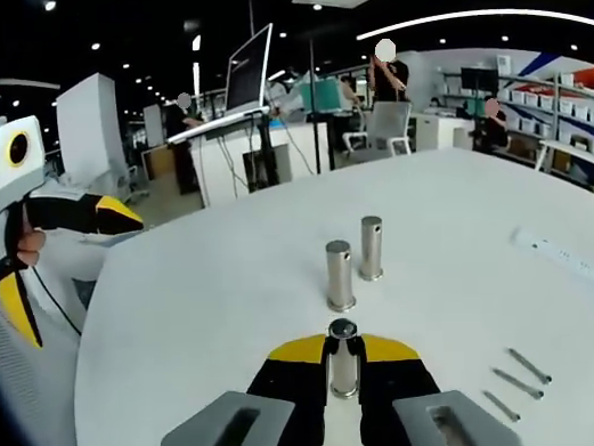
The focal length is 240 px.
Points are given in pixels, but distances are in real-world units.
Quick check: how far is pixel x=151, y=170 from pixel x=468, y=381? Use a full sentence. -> The estimated distance from pixel x=468, y=381 to pixel x=151, y=170 is 5062 millimetres.
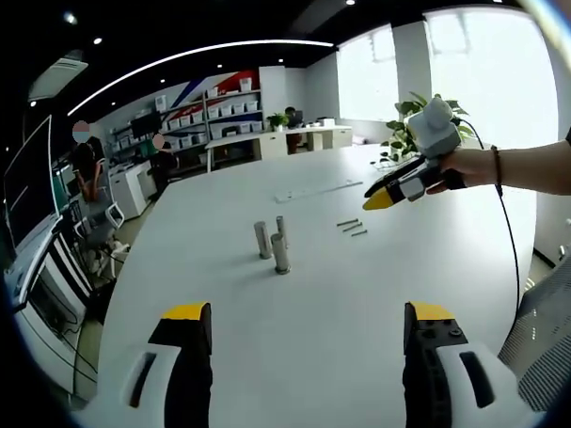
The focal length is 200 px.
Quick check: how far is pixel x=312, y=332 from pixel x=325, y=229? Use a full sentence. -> The estimated distance from pixel x=325, y=229 to pixel x=312, y=332 is 229 millimetres.
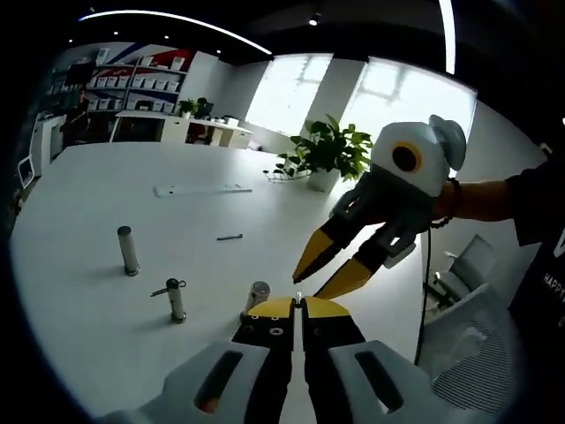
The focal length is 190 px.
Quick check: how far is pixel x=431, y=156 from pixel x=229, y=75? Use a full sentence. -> The estimated distance from pixel x=229, y=75 to pixel x=431, y=156 is 5977 millimetres.
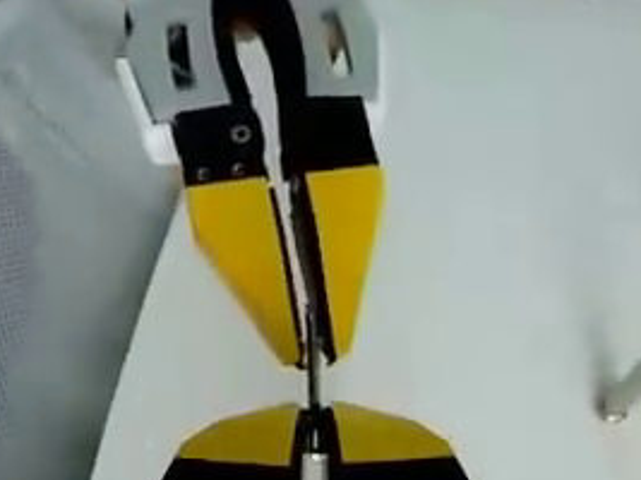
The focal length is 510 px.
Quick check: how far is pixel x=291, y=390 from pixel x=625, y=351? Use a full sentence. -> The estimated distance from pixel x=625, y=351 to pixel x=291, y=390 is 167 millimetres.
